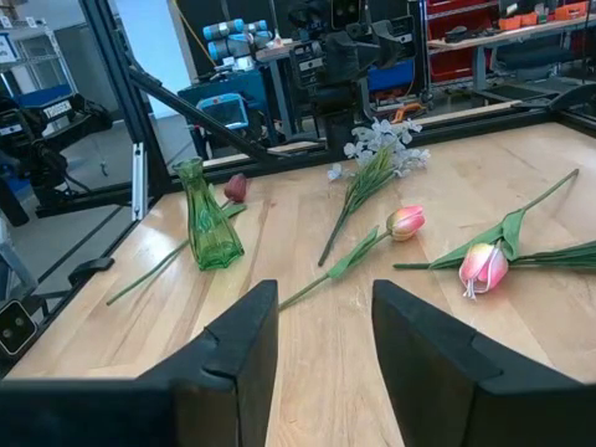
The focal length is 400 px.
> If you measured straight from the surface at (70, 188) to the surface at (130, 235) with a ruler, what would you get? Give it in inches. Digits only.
13
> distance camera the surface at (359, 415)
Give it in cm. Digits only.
26
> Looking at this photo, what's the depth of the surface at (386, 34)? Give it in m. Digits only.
0.51
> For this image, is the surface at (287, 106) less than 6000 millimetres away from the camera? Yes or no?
Yes
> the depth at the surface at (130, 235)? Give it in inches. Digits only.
25
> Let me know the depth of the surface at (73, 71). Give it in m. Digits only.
3.97
